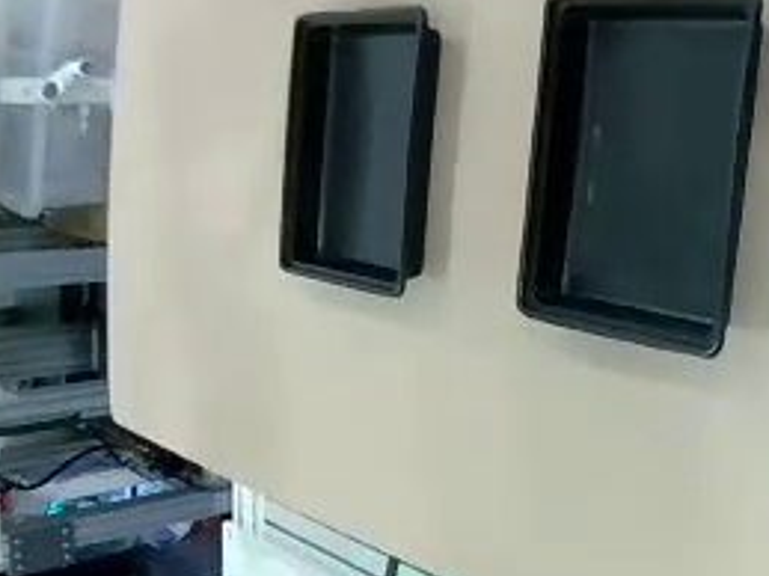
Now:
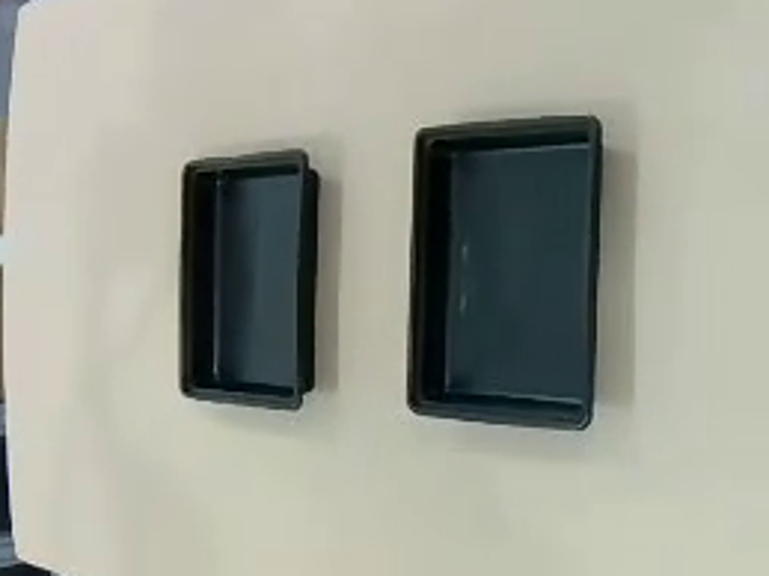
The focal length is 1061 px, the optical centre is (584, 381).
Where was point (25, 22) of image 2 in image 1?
out of view
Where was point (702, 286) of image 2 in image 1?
out of view
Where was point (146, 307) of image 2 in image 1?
[252, 169]
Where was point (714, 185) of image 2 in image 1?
out of view
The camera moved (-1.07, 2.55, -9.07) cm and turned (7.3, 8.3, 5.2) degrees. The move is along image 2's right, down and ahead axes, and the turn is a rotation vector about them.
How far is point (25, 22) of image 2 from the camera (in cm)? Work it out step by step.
In image 1: out of view, so can't triangulate
Depth ≈ 97.6 cm
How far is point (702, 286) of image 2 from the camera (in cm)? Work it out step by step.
In image 1: out of view, so can't triangulate
Depth ≈ 62.3 cm
